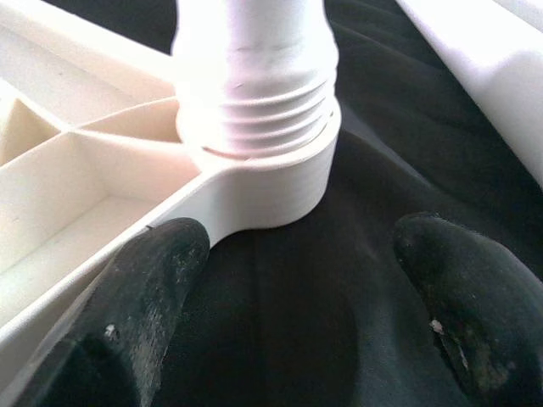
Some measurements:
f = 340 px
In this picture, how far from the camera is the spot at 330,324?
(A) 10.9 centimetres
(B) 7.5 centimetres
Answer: A
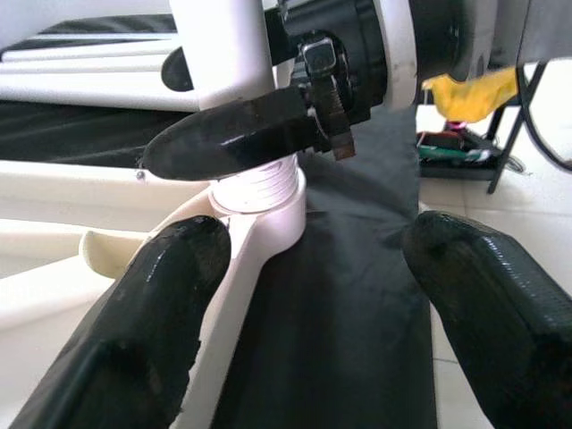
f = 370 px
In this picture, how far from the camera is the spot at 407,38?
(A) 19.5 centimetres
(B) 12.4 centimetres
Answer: B
